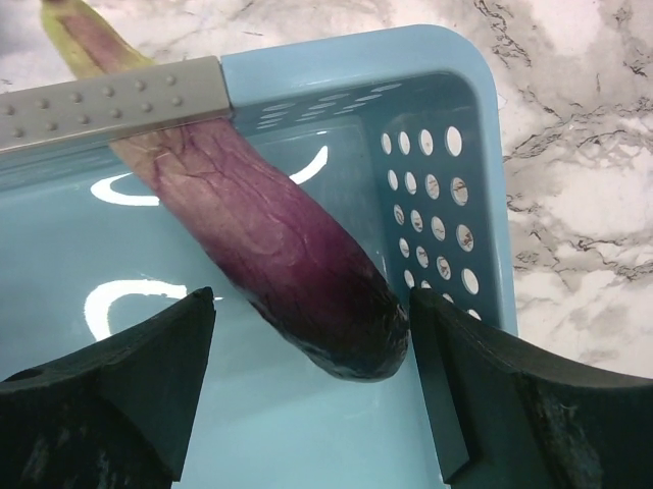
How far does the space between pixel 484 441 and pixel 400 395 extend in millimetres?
138

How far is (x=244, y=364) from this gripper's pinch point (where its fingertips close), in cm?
6.6

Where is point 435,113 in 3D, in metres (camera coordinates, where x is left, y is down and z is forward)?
(-0.032, -0.040, 0.119)

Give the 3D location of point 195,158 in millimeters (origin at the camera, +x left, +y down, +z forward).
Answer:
(34, -23, 102)

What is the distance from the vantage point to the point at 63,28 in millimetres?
89

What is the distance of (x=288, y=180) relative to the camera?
0.120 metres

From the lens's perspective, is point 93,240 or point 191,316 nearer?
point 191,316

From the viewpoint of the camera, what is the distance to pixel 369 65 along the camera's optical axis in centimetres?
9.1

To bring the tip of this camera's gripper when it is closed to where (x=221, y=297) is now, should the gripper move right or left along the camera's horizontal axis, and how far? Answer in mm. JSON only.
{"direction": "left", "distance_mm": 43}

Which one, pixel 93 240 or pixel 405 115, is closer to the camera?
pixel 405 115

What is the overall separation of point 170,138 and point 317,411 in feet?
0.522

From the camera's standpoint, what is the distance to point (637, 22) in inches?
7.83

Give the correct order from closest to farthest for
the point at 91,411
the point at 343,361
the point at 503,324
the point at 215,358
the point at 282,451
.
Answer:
the point at 91,411 < the point at 503,324 < the point at 343,361 < the point at 215,358 < the point at 282,451

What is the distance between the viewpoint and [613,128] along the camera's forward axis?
211 mm

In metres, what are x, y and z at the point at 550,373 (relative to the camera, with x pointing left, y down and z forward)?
(-0.040, 0.023, 0.071)

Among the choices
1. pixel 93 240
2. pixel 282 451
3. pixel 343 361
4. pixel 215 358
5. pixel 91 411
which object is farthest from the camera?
pixel 282 451

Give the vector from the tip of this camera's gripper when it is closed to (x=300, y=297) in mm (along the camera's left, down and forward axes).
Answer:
(3, -4, -26)

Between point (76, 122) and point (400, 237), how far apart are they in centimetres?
12.5

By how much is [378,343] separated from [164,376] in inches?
2.87

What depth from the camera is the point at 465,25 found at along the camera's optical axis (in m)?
0.179

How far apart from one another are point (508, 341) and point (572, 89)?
169mm

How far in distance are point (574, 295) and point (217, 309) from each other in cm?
20.0

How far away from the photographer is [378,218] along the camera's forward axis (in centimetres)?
18.7

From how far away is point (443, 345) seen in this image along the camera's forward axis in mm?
110

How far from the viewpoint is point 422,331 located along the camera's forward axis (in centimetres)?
13.4

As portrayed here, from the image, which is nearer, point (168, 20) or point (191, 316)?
point (191, 316)

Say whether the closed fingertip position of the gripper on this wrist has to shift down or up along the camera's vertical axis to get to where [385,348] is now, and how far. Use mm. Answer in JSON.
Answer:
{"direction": "down", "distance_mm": 18}
